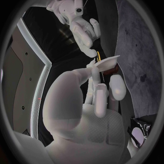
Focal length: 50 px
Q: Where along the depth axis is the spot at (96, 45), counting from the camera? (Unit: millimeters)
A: 936 mm
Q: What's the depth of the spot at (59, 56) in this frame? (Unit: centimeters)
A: 126.1 cm
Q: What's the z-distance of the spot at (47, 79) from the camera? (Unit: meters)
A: 1.216 m
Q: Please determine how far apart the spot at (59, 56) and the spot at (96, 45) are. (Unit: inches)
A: 42.4 in
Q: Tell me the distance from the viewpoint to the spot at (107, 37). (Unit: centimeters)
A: 29.7 cm
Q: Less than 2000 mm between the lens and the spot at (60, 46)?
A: Yes
